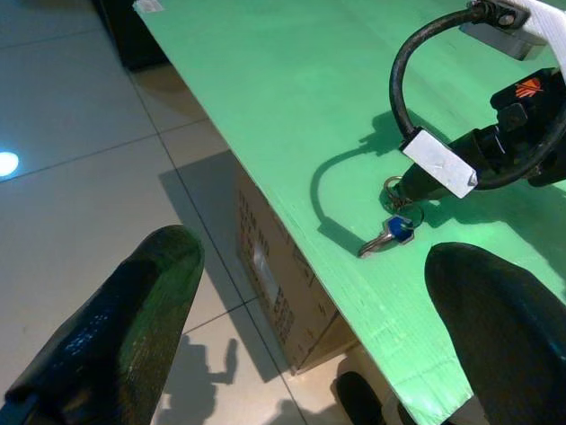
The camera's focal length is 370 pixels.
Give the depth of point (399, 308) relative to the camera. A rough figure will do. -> Its depth is about 0.23 m.
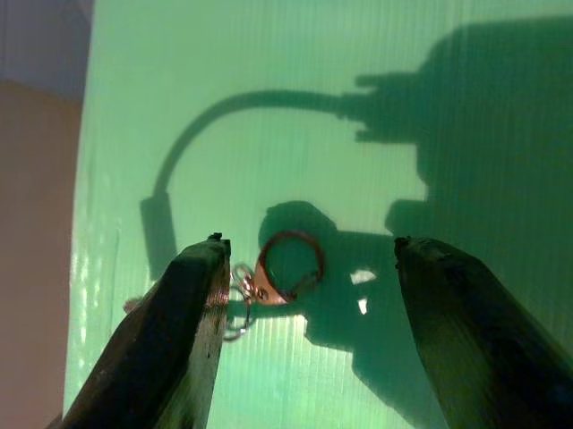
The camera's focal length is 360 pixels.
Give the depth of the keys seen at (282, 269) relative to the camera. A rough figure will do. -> Its depth is about 0.13 m.
